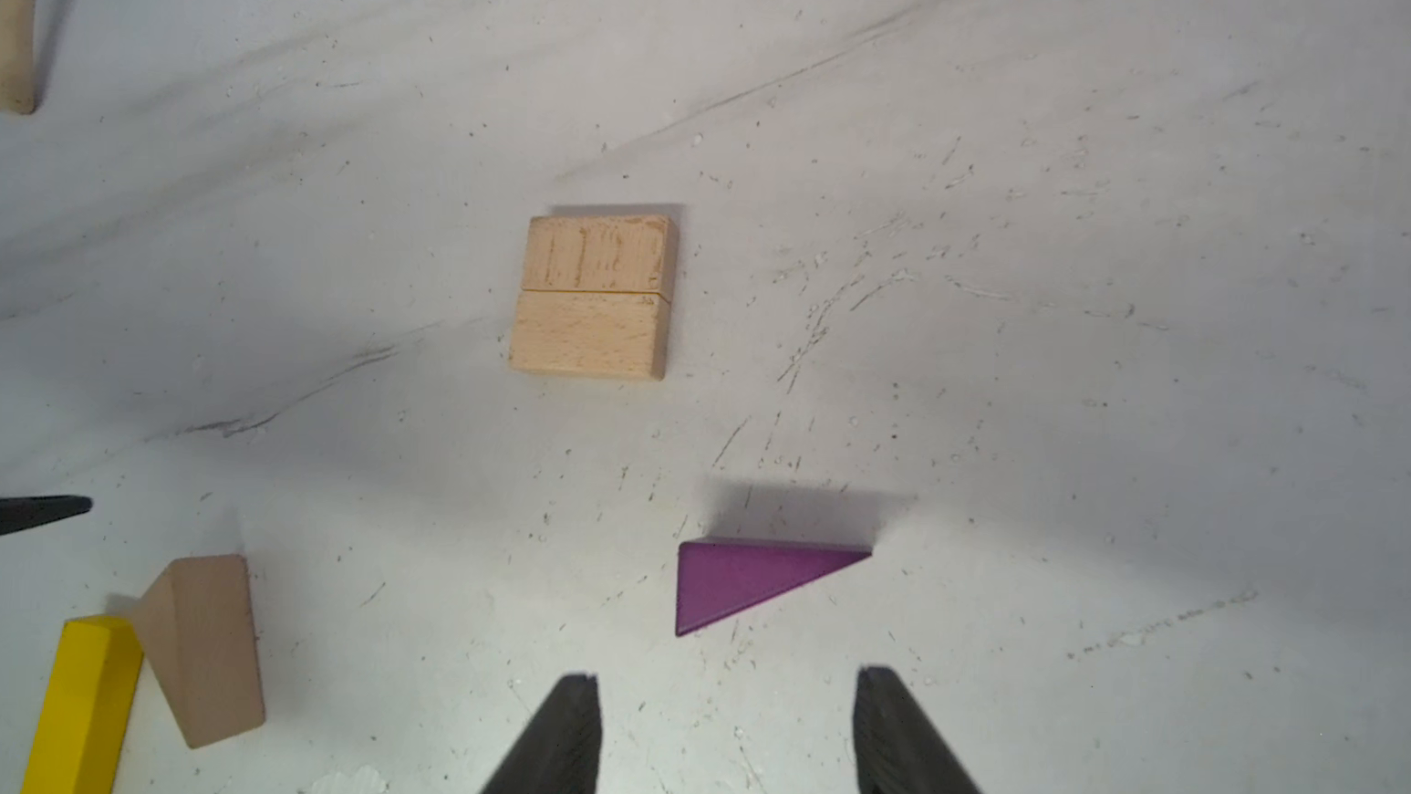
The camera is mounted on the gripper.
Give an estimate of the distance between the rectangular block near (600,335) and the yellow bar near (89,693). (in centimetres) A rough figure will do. 26cm.
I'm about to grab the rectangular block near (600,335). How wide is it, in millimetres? 31mm.
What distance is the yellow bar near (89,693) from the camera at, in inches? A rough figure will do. 10in.
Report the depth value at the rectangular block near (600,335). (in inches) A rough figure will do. 9in.
